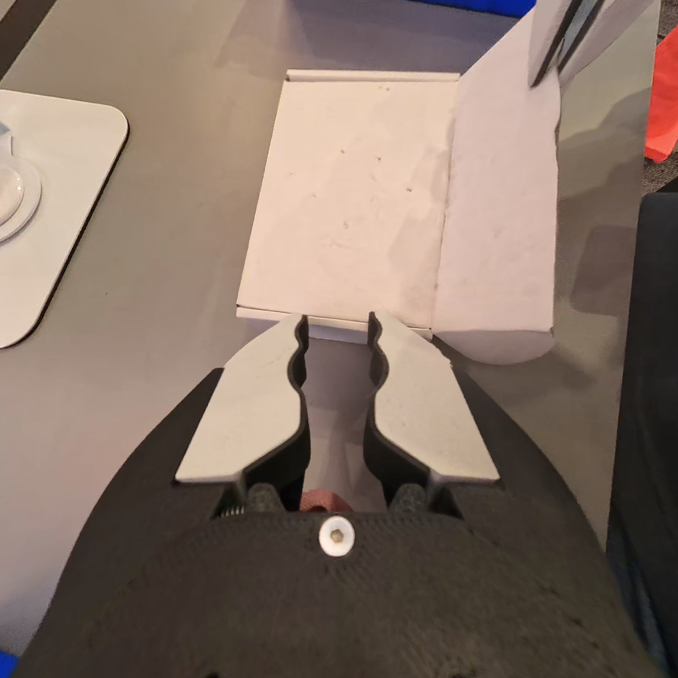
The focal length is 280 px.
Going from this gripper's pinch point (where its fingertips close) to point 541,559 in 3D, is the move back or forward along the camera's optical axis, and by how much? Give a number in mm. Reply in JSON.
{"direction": "back", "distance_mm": 93}

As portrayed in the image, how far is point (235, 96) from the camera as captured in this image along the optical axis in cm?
25.4

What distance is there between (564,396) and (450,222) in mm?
136

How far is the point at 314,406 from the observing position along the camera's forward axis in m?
0.19

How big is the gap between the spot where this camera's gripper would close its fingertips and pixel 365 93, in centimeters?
13.6

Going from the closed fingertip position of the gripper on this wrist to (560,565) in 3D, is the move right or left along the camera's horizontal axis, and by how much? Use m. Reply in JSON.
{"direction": "right", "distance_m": 0.038}

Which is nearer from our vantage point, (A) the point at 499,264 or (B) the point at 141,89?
(A) the point at 499,264

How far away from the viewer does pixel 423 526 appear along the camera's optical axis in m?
0.05

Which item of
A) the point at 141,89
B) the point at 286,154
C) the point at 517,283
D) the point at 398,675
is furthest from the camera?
the point at 141,89

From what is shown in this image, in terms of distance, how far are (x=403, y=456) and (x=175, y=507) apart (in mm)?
49

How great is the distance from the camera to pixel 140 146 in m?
0.25

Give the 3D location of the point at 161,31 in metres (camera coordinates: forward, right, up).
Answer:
(0.277, -0.173, 0.300)

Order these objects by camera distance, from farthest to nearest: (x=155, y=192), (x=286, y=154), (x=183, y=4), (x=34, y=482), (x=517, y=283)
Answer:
1. (x=183, y=4)
2. (x=155, y=192)
3. (x=34, y=482)
4. (x=286, y=154)
5. (x=517, y=283)

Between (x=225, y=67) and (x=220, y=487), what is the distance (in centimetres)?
35.4

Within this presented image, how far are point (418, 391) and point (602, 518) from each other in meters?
0.18

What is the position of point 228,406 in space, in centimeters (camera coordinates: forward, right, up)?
(7.8, -3.1, -1.9)

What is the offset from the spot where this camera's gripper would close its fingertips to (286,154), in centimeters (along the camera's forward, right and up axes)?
(2.2, -3.0, 9.6)

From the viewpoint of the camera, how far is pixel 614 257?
20.0 centimetres

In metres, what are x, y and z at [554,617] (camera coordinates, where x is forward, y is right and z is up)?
(0.041, 0.031, -0.040)

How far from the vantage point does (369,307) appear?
145 millimetres

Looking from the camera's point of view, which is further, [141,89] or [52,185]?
[141,89]

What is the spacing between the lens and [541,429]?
7.04 inches

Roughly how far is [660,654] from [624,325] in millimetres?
184

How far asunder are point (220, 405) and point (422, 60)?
330mm

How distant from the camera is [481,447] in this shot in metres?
0.07

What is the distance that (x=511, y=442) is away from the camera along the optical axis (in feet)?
0.23

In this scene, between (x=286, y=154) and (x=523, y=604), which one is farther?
(x=286, y=154)
